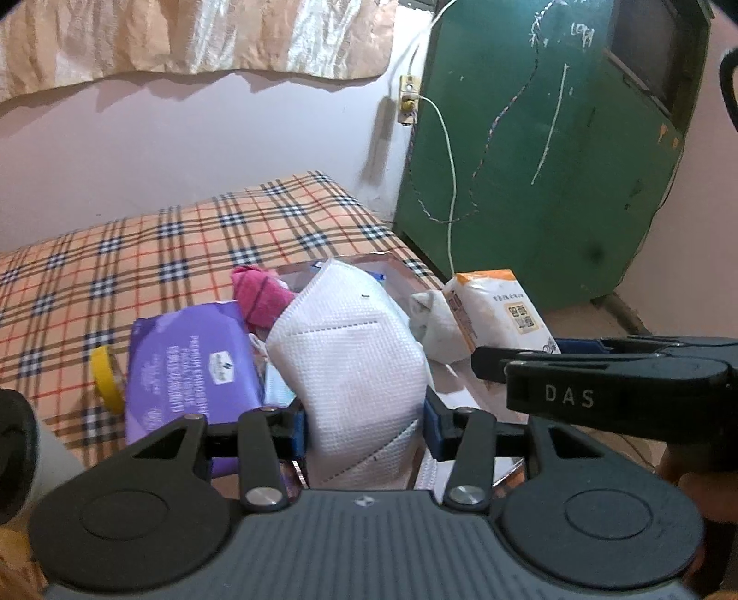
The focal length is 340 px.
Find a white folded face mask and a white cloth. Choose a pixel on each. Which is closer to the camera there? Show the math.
White folded face mask: at (351, 351), depth: about 12.9 cm
White cloth: at (434, 323), depth: about 31.5 cm
Depths: 12.9 < 31.5
Answer: white folded face mask
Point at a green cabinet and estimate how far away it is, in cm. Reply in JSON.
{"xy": [554, 162], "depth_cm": 62.1}
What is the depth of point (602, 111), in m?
0.508
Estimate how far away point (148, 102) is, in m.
0.639
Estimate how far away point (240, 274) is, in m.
0.293
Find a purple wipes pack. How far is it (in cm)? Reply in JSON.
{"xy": [194, 365], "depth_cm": 20.9}
